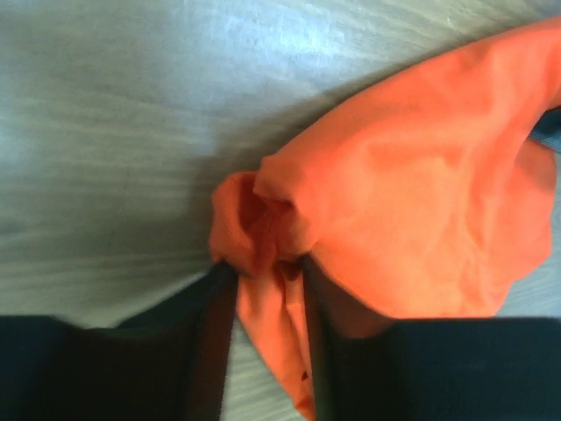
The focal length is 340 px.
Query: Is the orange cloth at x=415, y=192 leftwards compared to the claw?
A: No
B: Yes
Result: A
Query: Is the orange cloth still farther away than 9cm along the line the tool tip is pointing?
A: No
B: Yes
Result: A
